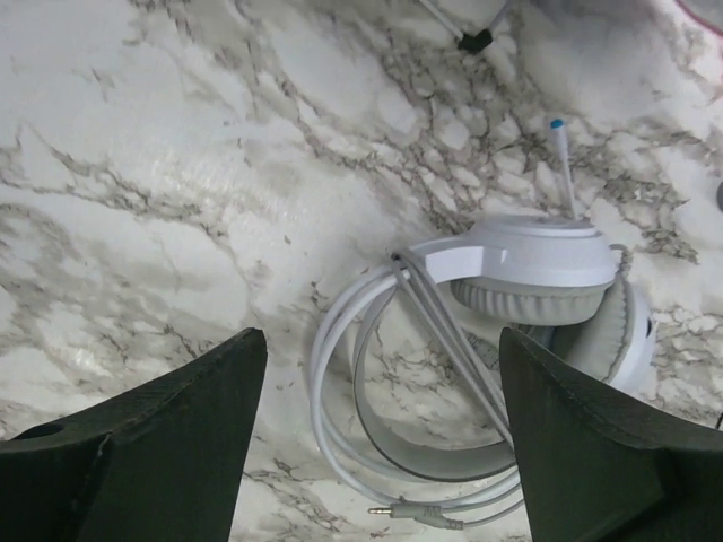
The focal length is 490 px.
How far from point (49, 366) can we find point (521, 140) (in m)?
0.342

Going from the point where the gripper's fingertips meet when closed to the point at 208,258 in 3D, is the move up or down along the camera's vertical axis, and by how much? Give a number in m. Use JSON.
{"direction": "up", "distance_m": 0.028}

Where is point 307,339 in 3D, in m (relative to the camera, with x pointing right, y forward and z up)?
(-0.035, 0.328, -0.045)

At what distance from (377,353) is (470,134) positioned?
0.559 ft

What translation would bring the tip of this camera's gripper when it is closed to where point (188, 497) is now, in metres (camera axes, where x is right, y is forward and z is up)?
(-0.040, -0.053, -0.023)

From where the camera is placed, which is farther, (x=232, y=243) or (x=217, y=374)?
(x=232, y=243)

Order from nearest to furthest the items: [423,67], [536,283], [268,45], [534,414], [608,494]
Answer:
[608,494] < [534,414] < [536,283] < [268,45] < [423,67]

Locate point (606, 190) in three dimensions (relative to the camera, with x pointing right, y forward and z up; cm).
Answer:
(19.9, 38.0, 6.6)

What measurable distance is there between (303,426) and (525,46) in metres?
0.318

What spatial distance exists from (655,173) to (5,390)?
483mm

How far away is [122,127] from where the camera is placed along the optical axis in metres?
0.297

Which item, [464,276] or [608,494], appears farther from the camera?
[464,276]

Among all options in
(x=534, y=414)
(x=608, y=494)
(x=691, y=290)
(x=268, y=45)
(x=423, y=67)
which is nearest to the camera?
(x=608, y=494)

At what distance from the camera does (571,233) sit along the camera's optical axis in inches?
10.59

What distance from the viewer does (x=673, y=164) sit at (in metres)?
0.396

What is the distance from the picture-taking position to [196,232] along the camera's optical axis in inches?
12.17

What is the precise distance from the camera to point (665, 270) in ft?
1.307

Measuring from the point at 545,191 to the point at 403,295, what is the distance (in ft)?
0.454

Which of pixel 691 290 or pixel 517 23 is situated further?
pixel 691 290

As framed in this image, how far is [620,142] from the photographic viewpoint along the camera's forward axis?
381 mm

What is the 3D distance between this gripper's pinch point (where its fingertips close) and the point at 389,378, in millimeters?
202

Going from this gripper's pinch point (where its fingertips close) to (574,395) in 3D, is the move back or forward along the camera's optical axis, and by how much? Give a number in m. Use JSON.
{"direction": "back", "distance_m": 0.062}

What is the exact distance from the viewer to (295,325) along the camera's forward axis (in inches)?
12.82

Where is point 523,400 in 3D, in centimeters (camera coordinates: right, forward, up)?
(3.9, 11.5, -3.1)

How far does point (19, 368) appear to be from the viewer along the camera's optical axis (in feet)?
0.954

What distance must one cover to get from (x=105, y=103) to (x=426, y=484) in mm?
326

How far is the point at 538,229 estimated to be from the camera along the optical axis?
270mm
